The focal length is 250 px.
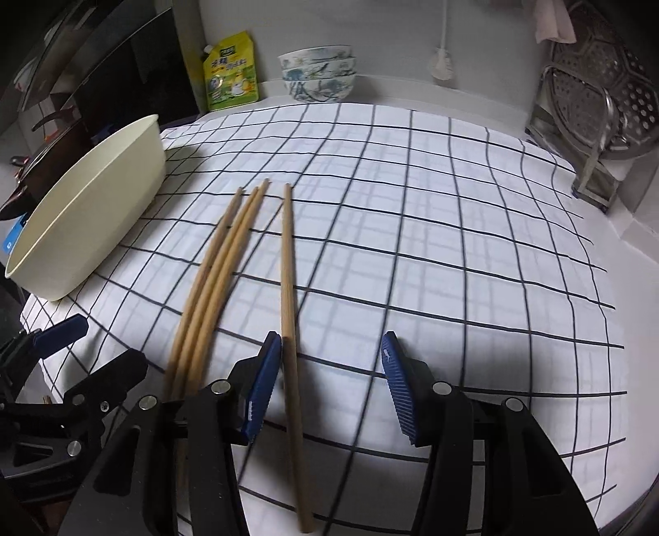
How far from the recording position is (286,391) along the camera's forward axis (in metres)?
0.11

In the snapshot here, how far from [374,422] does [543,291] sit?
0.14 m

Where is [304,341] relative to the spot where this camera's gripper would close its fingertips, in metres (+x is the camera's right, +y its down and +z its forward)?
(-0.015, -0.005, 0.002)

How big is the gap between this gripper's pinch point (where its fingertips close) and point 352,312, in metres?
0.02

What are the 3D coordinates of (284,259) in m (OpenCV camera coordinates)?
(-0.030, -0.014, 0.160)

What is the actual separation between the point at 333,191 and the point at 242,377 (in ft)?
0.54

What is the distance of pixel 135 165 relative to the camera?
16.9 cm

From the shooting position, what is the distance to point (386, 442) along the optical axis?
0.10 metres

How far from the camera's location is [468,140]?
0.23m

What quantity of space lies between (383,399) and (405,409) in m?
0.04

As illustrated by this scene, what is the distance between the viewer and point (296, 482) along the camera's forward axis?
0.09 meters

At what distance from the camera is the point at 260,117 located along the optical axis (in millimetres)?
301

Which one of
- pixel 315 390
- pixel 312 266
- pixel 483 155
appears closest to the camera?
pixel 315 390

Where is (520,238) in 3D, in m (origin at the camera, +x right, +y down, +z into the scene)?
(0.153, -0.034, 0.160)

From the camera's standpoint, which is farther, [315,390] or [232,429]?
[315,390]

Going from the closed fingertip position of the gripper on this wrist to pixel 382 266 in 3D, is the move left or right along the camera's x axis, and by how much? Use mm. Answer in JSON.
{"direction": "right", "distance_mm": 31}

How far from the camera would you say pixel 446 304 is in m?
0.14

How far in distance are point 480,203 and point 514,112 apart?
34.9cm

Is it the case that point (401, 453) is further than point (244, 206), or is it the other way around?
point (244, 206)

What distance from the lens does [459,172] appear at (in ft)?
0.70

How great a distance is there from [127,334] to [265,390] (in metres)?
0.13

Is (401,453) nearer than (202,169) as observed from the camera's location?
Yes

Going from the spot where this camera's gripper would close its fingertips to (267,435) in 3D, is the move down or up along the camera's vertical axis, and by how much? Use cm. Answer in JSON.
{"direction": "down", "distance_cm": 3.8}

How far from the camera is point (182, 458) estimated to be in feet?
0.31

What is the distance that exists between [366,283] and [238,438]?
4.30 inches

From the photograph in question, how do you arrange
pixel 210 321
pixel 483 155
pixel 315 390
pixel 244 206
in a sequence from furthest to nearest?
1. pixel 483 155
2. pixel 244 206
3. pixel 210 321
4. pixel 315 390

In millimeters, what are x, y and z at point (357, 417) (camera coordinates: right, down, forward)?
(13, 64, 107)
